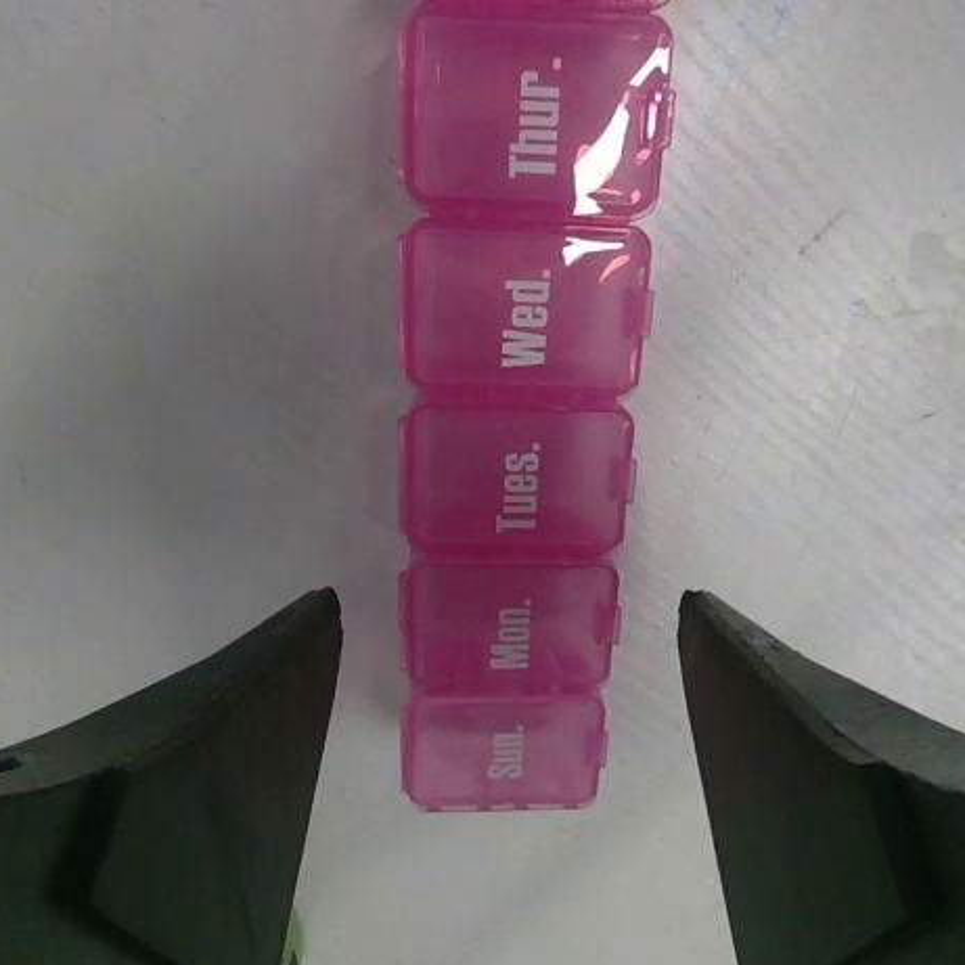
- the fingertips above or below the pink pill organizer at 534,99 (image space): below
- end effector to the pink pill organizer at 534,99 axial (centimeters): 4
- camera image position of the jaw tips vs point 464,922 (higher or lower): higher
